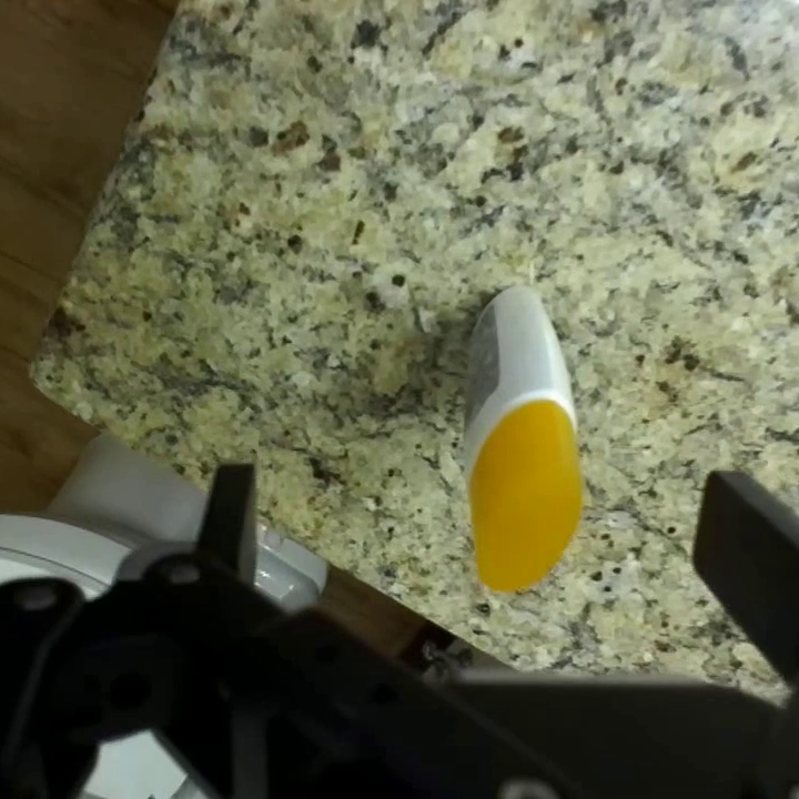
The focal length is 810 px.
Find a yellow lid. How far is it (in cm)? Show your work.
Location: (527, 503)
Opposite edges: (518, 407), (533, 584)
Size in the image = √((533 − 518)² + (584 − 407)²) = 178 px
Actual size ≈ 4.0 cm
Distance = focal length × actual size / size in the image = 810 × 4.0 / 178 = 18.2 cm
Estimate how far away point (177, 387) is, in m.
0.308
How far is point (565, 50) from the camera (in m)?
0.236
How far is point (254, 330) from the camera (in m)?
0.292
